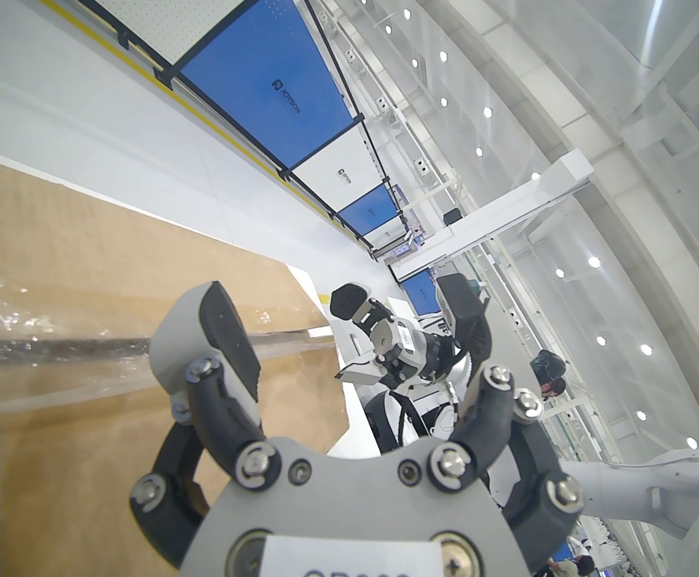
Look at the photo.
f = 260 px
- What's the depth of pixel column 190, row 142 in this frame?
- 1.76 m.
- What's the range from the camera to pixel column 528, row 498?
- 0.06 m.
- Which of these is closer to the viewer: pixel column 555, row 318 or pixel column 177, row 25?
- Pixel column 177, row 25.
- Distance between pixel column 528, row 498 and pixel column 190, row 142 please
- 2.34 m.
- What's the depth to pixel column 282, row 172?
- 3.11 m.
- Pixel column 555, row 318 and pixel column 327, row 224: distance?
- 5.82 m.
- Which is nearest the camera out of pixel column 119, row 140 and pixel column 327, row 224?
- Pixel column 119, row 140.
